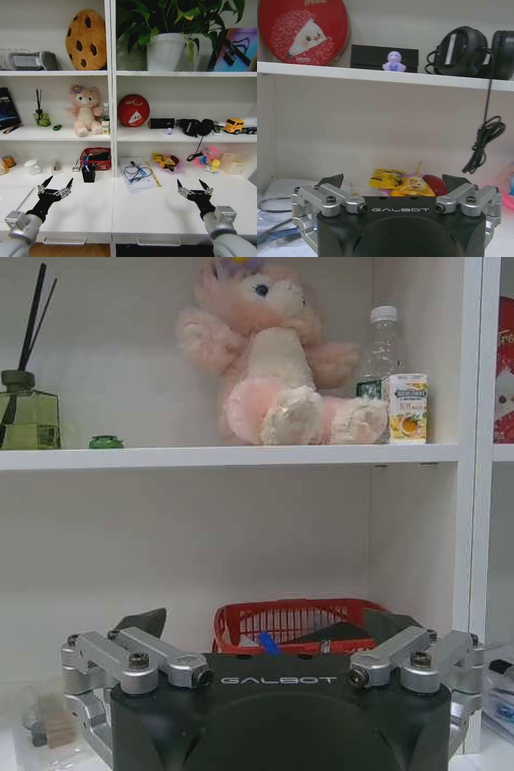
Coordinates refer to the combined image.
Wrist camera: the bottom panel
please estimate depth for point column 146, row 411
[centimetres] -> 63.2
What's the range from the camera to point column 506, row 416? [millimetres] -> 616
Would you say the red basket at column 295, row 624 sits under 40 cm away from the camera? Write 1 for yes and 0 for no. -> 0
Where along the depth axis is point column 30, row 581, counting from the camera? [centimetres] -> 63.3
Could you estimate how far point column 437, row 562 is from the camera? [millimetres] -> 487
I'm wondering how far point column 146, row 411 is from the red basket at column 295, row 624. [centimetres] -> 40.1
